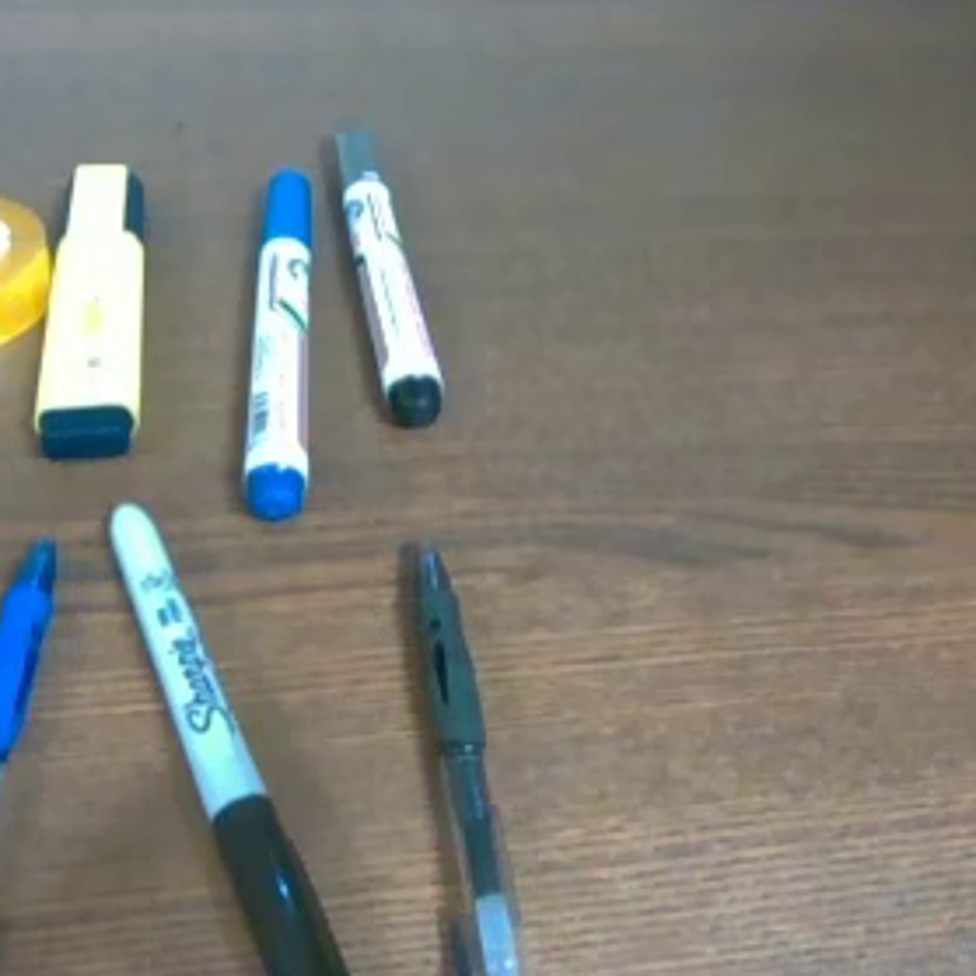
The true width of the yellow highlighter is 2.5 cm.
The blue-capped marker @ (x=281, y=302) appears at a camera distance of 32.6 cm.
